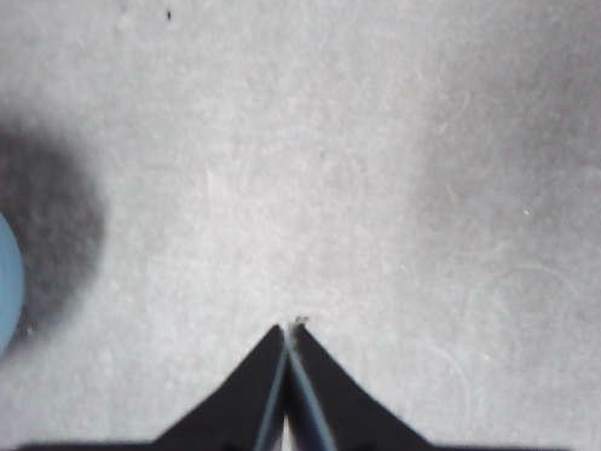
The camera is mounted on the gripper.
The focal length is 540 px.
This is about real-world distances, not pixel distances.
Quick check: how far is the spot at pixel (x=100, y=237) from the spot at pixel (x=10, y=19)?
Around 12.4 cm.
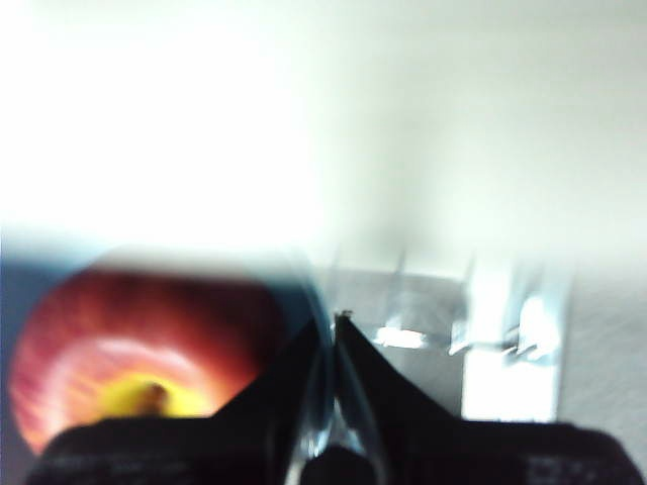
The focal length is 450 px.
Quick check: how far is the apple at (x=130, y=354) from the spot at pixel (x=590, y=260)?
Around 19.3 cm.
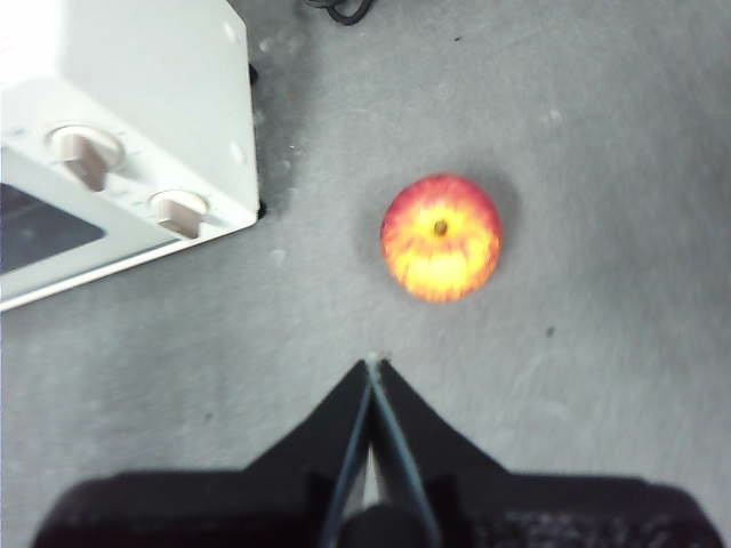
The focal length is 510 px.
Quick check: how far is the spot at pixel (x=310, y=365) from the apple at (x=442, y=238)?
Around 14.0 cm.
